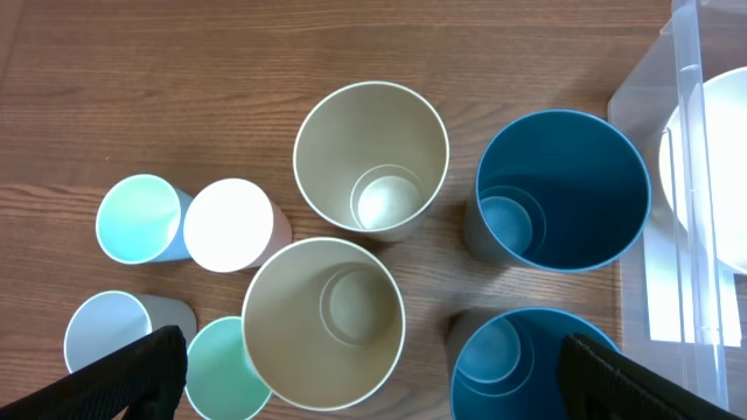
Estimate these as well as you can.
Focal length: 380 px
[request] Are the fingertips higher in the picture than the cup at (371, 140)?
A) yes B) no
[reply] B
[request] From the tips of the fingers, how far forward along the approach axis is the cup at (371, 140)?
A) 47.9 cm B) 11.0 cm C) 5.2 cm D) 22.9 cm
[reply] D
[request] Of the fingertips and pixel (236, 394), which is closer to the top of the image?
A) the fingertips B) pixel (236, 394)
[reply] A
